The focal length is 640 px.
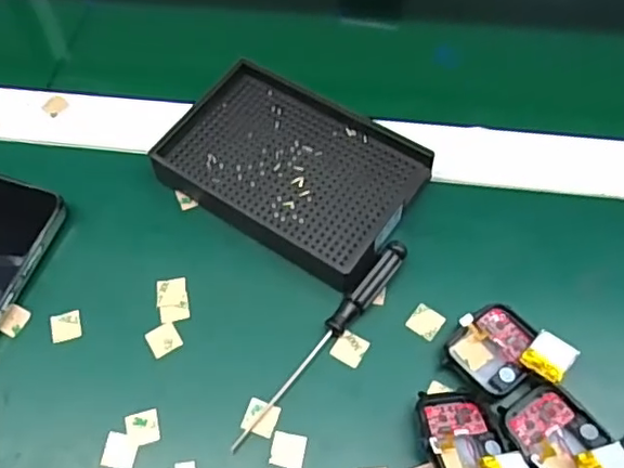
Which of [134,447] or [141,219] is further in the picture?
[141,219]

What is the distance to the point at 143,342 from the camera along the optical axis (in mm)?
329

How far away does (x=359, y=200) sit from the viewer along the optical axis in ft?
1.154

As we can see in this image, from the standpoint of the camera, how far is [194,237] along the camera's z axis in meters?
0.360

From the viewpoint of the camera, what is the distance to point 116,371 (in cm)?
32.3

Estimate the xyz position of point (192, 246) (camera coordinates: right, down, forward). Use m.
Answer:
(-0.067, 0.007, 0.357)

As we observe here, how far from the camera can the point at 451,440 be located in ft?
0.929

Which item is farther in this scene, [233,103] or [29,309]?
[233,103]

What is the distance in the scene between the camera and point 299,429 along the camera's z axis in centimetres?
30.5

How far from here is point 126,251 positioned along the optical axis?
35.7cm

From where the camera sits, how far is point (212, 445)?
0.993 ft

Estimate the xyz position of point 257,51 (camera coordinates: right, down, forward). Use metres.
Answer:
(-0.100, -0.332, 1.159)

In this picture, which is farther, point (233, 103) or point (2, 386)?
point (233, 103)

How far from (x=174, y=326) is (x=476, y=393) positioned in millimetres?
155

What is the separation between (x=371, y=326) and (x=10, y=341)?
7.48 inches

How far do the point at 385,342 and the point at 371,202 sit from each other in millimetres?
77

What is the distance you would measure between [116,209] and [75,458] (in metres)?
0.140

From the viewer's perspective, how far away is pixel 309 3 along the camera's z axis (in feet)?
3.632

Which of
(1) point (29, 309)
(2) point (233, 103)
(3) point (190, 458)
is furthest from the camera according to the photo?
(2) point (233, 103)

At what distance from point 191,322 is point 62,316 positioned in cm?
7.0

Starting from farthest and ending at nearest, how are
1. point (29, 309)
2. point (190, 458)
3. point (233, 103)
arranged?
1. point (233, 103)
2. point (29, 309)
3. point (190, 458)

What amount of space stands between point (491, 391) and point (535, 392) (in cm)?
2.2

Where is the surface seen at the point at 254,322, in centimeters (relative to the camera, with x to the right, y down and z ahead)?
(-3.0, 4.6, 33.2)
